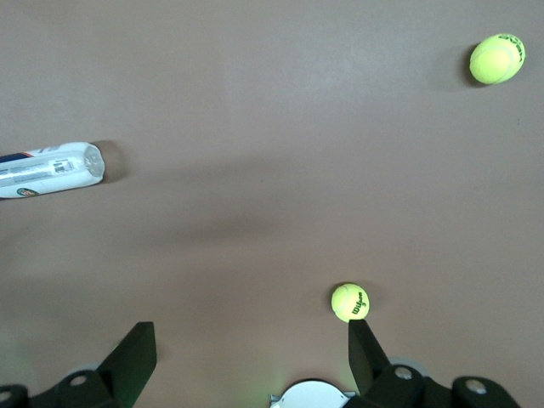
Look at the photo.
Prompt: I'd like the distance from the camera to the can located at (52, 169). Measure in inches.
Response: 20.5 inches

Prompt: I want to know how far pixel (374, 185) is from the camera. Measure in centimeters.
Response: 56.8 centimeters

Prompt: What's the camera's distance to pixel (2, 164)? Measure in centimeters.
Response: 52.8 centimeters

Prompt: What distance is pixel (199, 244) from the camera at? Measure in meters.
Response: 0.617 meters

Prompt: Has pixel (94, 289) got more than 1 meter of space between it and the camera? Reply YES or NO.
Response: NO

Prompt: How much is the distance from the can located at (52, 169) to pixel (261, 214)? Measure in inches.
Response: 13.7 inches

